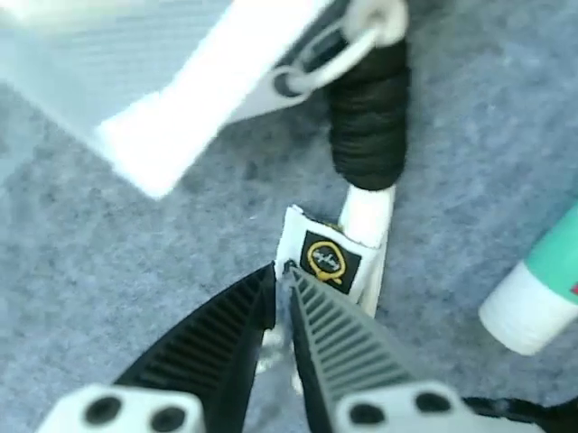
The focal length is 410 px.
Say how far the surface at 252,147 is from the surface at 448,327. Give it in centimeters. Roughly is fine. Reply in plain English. approx 9 centimetres
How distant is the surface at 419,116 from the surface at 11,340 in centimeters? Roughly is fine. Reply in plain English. It comes to 16 centimetres.
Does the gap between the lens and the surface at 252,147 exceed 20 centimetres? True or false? False
